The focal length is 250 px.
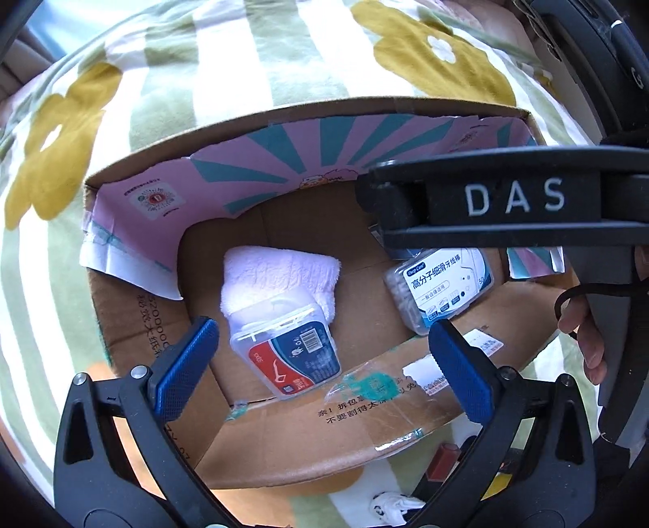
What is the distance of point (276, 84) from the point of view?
188 millimetres

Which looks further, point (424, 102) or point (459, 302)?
point (459, 302)

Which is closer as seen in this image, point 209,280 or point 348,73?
point 209,280

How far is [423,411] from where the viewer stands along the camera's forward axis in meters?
0.106

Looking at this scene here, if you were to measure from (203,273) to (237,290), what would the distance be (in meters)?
0.046

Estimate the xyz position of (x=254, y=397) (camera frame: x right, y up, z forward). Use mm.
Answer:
(-57, -118, 169)

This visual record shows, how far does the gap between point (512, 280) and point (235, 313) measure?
9.90 inches

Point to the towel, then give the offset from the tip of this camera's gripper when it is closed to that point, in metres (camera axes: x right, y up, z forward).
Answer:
(280, 272), offset (-0.027, 0.021, 0.019)

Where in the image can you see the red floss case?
(286, 351)

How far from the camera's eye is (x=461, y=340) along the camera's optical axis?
0.285 feet

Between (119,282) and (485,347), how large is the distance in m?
0.223

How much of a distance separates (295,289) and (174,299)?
0.084 metres

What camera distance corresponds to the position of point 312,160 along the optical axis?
0.150 metres

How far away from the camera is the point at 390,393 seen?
129 millimetres

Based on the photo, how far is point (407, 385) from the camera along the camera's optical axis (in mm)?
131

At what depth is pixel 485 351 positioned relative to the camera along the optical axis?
0.424ft

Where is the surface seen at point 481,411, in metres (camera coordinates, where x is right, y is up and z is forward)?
(0.052, -0.054, 0.058)

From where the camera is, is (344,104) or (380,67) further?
(380,67)

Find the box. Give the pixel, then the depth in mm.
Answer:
(284,443), 107 mm

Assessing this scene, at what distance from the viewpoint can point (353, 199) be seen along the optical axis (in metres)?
0.198
